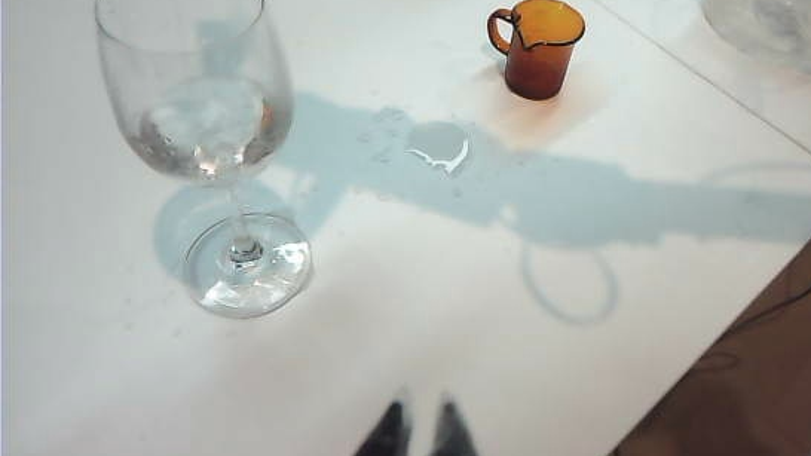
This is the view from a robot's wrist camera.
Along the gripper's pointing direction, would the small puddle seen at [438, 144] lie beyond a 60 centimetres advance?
No

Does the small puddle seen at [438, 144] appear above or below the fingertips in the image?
Above

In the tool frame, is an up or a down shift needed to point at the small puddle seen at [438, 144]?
Down

